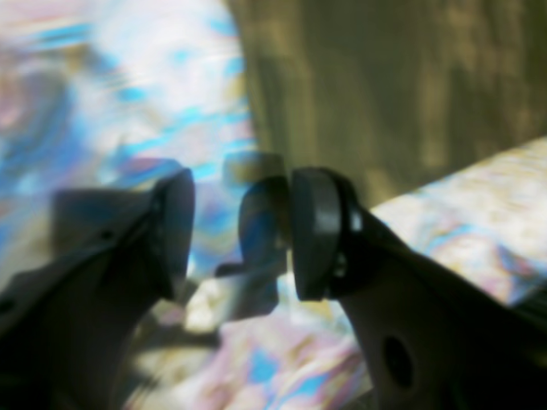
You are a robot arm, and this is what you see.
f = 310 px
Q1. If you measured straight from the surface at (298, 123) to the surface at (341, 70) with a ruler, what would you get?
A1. Around 3.4 cm.

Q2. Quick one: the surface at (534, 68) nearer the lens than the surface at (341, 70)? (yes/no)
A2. No.

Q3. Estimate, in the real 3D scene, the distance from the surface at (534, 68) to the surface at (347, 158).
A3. Around 13.9 cm.

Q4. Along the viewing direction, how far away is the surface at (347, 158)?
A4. Around 15.7 cm.

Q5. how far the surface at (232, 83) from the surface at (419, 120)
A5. Around 10.4 cm.

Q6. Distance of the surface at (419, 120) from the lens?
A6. Around 17.1 cm.

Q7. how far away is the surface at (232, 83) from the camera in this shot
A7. Around 12.8 cm.

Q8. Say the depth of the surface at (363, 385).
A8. Around 17.4 cm.

